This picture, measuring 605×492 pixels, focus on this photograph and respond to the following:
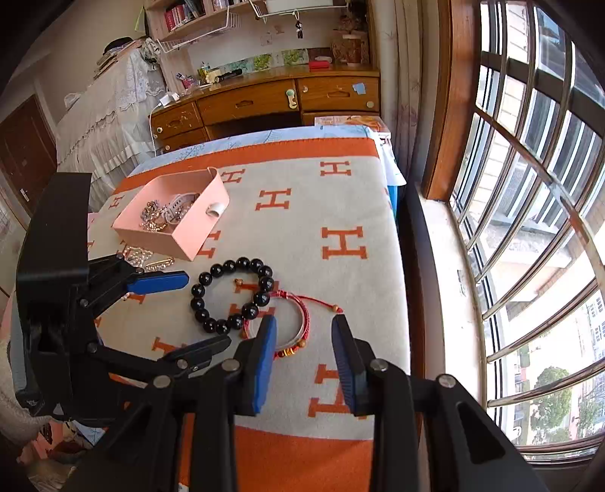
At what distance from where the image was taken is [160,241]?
0.244 metres

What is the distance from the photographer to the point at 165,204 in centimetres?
35.2

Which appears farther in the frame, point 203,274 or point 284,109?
point 284,109

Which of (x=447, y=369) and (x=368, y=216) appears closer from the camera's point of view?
(x=368, y=216)

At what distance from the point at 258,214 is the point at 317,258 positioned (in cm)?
10.7

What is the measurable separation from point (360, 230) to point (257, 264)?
11.8cm

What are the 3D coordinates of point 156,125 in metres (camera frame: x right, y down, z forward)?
(-0.804, -0.739, 0.912)

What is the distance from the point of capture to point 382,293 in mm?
203

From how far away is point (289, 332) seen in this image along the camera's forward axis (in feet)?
0.637

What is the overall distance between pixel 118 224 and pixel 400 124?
0.999m

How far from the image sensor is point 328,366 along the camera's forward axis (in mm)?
172

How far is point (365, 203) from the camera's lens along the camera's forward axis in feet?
0.904

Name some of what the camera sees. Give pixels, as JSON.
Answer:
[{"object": "black bead bracelet", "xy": [233, 295]}, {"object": "red cord bracelet", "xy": [299, 307]}]

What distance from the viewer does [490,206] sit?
0.451 metres

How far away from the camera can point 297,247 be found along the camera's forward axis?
0.249 m

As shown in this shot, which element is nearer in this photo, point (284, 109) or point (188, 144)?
point (284, 109)

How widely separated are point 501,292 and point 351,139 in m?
0.614

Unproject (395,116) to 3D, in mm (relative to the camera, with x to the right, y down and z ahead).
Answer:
(381, -594, 765)
